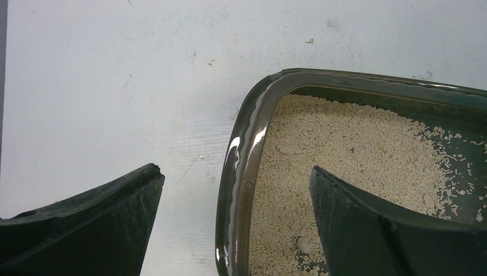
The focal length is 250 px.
Is the tool tip left of the litter box at pixel <447, 106>? Reply YES or NO. -> YES
Along the approach direction, how far must the gripper still advance to reach the litter box at pixel <447, 106>? No need to be exact. -> 9 centimetres
